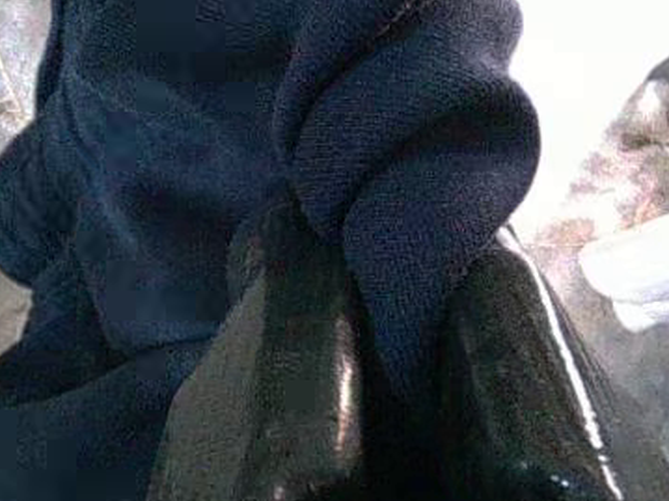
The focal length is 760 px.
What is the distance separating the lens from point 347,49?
7.4cm

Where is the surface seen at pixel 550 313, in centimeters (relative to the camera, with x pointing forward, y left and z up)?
(6.4, -1.8, -0.5)

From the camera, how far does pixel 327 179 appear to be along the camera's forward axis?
0.238ft

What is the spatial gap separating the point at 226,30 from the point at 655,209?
1101 mm

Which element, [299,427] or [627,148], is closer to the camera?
[299,427]

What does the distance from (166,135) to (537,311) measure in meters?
0.070

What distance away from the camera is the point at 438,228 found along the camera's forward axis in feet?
0.222

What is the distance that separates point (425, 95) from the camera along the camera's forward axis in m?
0.070

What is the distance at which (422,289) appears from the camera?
0.067 m

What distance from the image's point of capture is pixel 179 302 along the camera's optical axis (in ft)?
0.393

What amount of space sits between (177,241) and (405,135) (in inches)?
2.32

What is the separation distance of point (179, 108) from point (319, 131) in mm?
42

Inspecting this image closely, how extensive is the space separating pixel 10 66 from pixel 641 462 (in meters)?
0.894

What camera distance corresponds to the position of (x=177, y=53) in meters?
0.099

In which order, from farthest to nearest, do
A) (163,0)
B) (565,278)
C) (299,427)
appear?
1. (565,278)
2. (163,0)
3. (299,427)

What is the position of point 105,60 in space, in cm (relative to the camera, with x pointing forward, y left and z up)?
(10.8, 3.3, 2.8)

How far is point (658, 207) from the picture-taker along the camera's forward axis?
1091 mm

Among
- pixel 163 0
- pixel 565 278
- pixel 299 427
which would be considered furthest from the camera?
pixel 565 278

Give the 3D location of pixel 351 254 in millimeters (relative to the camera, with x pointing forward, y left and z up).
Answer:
(70, -1, 0)

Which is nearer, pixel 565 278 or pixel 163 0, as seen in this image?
pixel 163 0

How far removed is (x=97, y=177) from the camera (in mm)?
135

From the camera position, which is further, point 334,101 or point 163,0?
point 163,0
